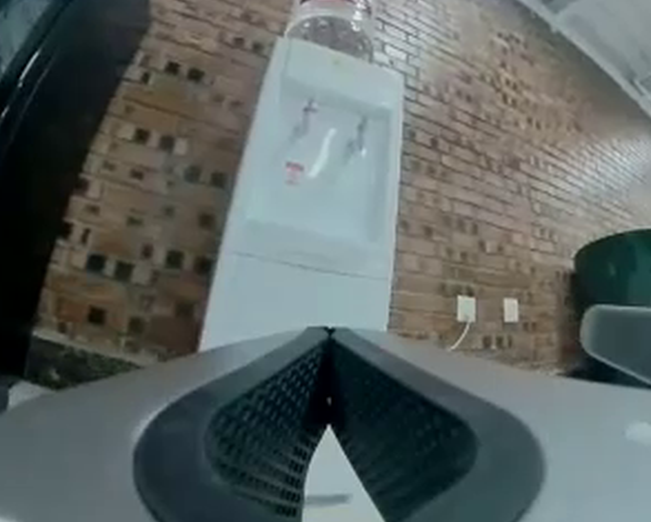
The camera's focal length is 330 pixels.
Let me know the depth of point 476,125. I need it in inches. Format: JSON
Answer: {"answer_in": 50.9}
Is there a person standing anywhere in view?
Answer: No, nobody is visible.
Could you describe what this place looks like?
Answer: A white water cooler with a clear bottle on top stands against a brown brick wall. To the right are two white wall plates, one with a cord plugged in, and a dark green rounded object beside a grey one. A tall black object is at the left edge, and the gripper's jaws fill the bottom of the view.
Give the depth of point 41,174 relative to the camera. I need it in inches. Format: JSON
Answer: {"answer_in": 20.0}
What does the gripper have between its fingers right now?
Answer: Nothing that can be seen.
